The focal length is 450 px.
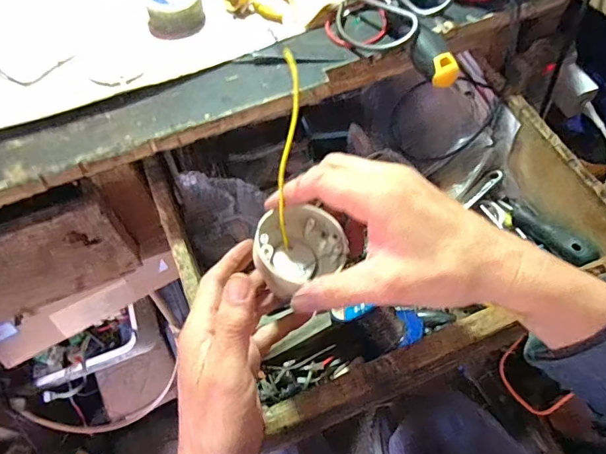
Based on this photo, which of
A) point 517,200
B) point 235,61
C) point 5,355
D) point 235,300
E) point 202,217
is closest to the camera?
point 235,300

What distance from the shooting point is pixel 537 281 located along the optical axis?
0.847 feet

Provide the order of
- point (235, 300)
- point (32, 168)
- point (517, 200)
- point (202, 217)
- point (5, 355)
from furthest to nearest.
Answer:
point (5, 355), point (517, 200), point (202, 217), point (32, 168), point (235, 300)

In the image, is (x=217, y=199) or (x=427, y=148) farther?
(x=427, y=148)

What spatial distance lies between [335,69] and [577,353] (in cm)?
28.6

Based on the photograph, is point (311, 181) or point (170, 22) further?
point (170, 22)

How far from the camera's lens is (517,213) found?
49.8 cm

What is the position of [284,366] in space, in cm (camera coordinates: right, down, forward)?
(-1.8, 13.4, 42.5)

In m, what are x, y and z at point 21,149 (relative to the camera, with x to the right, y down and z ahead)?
(-0.227, -0.063, 0.362)

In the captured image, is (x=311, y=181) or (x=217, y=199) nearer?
(x=311, y=181)

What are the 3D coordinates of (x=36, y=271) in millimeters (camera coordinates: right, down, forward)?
(-274, 47, 456)

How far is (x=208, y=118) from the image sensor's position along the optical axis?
0.374 metres

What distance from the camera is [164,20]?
420 millimetres

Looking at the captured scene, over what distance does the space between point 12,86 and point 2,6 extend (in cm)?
12.9

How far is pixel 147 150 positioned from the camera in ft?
1.212

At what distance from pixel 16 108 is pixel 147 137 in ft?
0.400

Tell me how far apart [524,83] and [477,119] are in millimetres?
116

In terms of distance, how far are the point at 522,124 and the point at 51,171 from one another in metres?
0.450

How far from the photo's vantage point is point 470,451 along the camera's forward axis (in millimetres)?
532

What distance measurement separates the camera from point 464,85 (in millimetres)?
516

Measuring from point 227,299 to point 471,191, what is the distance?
0.348 meters

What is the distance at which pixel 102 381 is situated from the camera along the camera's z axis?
2.857 ft

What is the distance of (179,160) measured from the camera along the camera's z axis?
1.649 feet
